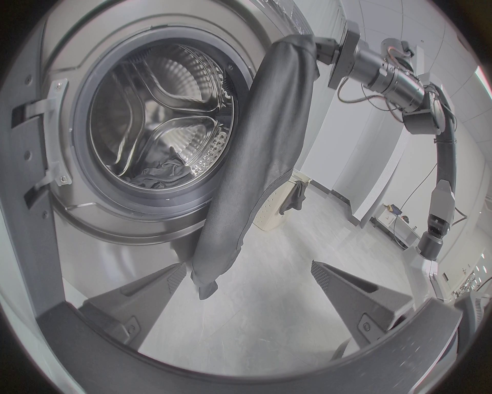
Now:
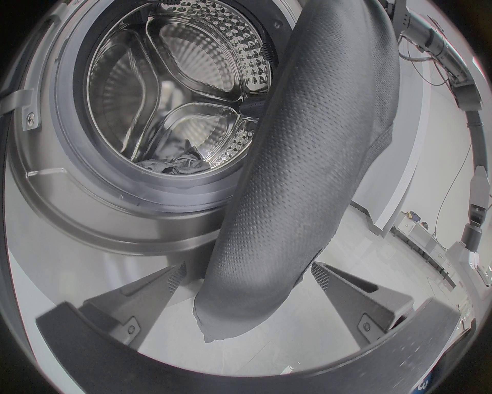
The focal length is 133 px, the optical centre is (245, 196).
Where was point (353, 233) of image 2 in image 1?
[329, 223]
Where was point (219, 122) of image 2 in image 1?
[198, 131]
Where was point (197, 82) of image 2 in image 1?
[177, 100]
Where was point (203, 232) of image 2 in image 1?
[184, 227]
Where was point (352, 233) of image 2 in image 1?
[328, 222]
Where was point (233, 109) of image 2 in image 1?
[210, 118]
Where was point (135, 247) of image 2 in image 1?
[140, 239]
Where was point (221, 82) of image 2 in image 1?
[198, 95]
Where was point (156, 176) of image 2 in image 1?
[150, 193]
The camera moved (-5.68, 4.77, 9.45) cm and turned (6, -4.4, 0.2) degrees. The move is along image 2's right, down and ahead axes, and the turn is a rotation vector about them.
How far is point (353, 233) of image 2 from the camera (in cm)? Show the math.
Same point in image 1: (329, 223)
Lens distortion: too large to triangulate
Depth ≈ 100.9 cm
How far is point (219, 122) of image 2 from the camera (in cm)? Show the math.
Same point in image 1: (198, 131)
Lens distortion: too large to triangulate
Depth ≈ 42.8 cm
